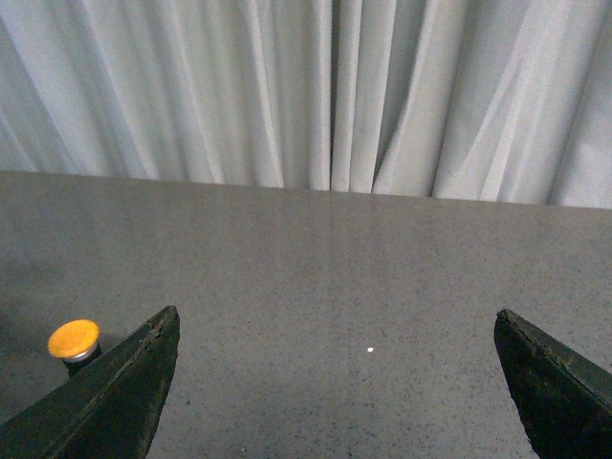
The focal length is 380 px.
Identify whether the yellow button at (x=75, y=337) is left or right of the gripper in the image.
Looks like left.
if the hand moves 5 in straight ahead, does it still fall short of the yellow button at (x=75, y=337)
yes
